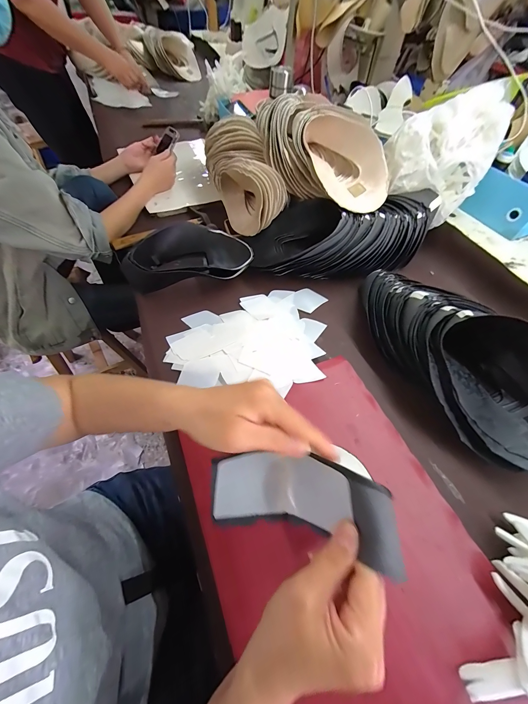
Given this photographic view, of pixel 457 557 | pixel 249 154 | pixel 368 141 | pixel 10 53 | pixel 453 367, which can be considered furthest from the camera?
pixel 10 53

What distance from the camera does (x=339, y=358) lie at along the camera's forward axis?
0.465m

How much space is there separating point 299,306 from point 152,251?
1.111 feet

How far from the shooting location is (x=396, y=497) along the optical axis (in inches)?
13.50

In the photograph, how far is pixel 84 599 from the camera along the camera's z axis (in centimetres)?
26.2

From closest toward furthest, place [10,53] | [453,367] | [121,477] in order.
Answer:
[453,367]
[121,477]
[10,53]

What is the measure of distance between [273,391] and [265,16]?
151.6 centimetres

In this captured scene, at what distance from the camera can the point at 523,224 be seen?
57.4cm

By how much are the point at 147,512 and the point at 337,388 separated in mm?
375

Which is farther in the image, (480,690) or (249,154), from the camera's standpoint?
(249,154)

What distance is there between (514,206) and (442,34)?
53.6 centimetres

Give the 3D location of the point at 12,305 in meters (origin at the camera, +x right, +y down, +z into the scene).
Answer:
(-0.609, -0.114, 0.639)

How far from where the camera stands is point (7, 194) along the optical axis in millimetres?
476

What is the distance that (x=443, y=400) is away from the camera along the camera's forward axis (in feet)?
1.277

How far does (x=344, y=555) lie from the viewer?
0.609 ft

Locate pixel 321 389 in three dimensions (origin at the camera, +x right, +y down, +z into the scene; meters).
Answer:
(0.095, 0.062, 0.424)

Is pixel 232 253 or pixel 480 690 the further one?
pixel 232 253

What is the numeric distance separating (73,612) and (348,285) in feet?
2.107

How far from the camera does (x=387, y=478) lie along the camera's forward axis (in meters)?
0.352

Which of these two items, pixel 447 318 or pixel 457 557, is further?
pixel 447 318

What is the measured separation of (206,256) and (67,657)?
581 mm

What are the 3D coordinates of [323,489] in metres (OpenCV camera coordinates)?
(0.054, 0.122, 0.232)

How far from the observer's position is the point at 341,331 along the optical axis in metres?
0.535
